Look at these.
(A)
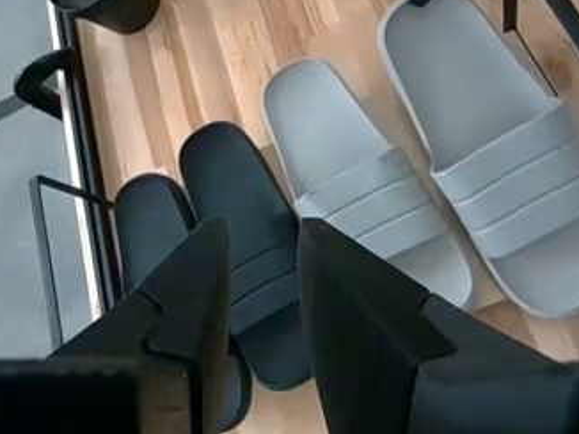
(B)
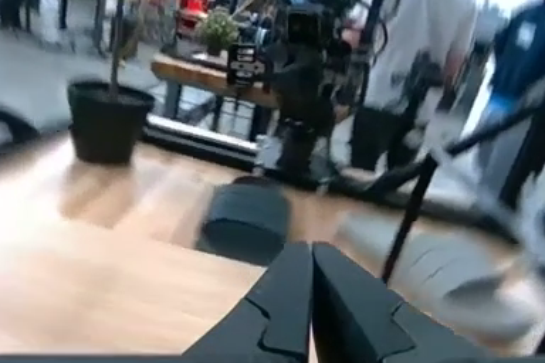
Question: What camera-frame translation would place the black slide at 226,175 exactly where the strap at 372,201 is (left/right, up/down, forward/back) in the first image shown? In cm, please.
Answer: right: 11.0 cm, then down: 1.6 cm, then back: 9.3 cm

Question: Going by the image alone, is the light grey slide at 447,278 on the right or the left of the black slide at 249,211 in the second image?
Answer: right

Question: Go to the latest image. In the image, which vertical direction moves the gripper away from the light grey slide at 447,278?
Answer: up

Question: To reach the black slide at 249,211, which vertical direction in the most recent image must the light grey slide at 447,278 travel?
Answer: up

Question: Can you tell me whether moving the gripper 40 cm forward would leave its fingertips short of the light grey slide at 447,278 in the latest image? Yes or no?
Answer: no

